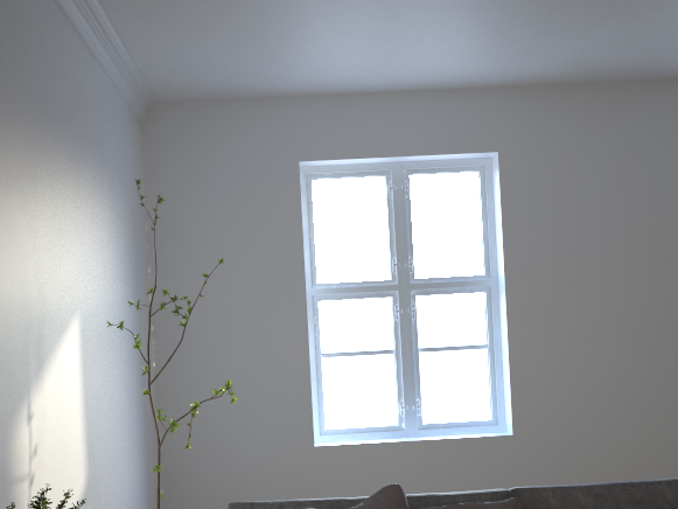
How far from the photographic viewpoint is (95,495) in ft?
13.4

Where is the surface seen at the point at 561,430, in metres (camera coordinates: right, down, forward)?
(1.35, 1.06, 6.22)

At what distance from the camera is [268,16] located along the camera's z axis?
469cm

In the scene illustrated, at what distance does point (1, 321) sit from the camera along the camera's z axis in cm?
291

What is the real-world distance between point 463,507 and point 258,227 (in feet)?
9.20

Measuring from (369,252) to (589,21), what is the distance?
2.06 m

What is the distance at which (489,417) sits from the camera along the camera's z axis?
6456 mm

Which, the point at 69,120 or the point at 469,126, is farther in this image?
the point at 469,126

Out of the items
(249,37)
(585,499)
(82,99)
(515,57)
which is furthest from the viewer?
(515,57)

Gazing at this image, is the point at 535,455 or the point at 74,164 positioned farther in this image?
the point at 535,455

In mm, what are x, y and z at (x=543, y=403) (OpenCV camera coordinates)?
(1235, 900, 6225)

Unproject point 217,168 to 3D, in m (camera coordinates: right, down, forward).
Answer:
(-0.73, -0.51, 6.23)

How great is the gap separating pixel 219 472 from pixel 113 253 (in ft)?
5.85

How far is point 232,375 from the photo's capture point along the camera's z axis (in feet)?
20.2

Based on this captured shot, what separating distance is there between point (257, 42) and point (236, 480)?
2583mm

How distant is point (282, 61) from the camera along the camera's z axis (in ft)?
17.9

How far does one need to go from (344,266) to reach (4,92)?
3.56 m

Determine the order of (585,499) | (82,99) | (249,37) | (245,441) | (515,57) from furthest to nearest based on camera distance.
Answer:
(245,441), (515,57), (249,37), (82,99), (585,499)

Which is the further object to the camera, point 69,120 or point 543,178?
point 543,178

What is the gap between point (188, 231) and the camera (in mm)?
6196

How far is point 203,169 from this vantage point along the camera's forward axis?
245 inches

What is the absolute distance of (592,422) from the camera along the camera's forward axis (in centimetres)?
623

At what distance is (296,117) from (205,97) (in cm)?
55
